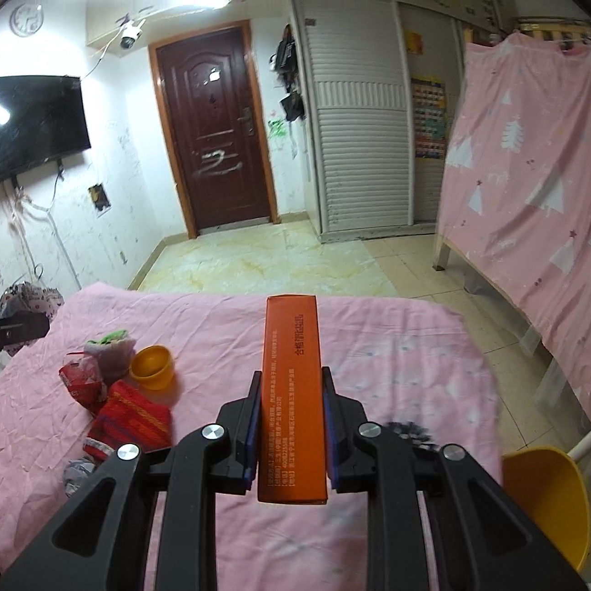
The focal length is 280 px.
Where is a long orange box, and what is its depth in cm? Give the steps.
Pixel: (293, 391)
Edges: (261, 399), (322, 399)
Span in the image = 322 - 261 = 61 px
Physical span ≈ 2.3 cm
Distance = focal length · physical span / span in the image = 280 · 2.3 / 61 = 10.6 cm
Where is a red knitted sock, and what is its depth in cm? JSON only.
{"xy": [134, 421], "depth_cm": 16.5}
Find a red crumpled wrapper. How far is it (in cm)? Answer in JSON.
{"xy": [82, 380], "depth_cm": 17.2}
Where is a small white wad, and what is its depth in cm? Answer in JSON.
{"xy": [77, 471], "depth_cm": 12.5}
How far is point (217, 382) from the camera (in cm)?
22.0
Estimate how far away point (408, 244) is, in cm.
196.8
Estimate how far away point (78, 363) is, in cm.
17.4
